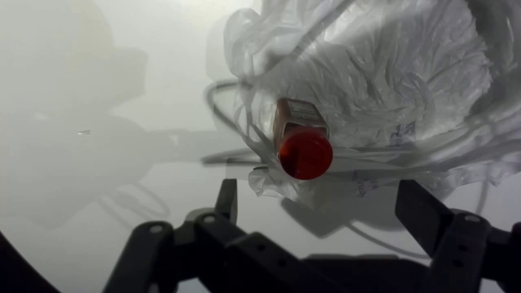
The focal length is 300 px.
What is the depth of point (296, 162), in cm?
24.6
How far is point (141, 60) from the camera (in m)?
0.320
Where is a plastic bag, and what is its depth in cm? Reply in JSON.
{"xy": [400, 64], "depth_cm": 31.4}
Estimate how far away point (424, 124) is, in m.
0.337
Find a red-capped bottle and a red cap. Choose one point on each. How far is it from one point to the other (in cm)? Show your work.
Red-capped bottle: at (301, 129), depth: about 25.1 cm
Red cap: at (304, 149), depth: about 24.2 cm
Gap across the image: about 1.7 cm
Depth gap = 25.1 - 24.2 = 0.9 cm
Distance = sqrt(gap across the image^2 + depth gap^2) = sqrt(1.7^2 + 0.9^2) = 1.9 cm
